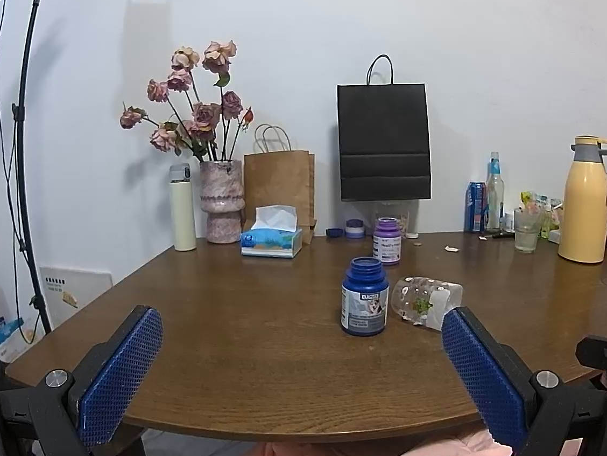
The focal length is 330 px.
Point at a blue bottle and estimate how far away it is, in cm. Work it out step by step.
Pixel: (364, 285)
Edge pixels: (342, 295), (388, 297)
Size in pixels = sqrt((388 - 342)^2 + (297 - 295)^2) = 46 px
True size ≈ 6.1 cm
Depth = focal length * true size / size in pixels = 330 * 6.1 / 46 = 43.8 cm
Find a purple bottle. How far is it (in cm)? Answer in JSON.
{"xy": [385, 236], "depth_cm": 70.9}
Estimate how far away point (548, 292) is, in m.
0.48
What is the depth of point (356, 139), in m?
0.88
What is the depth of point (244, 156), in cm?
98.8
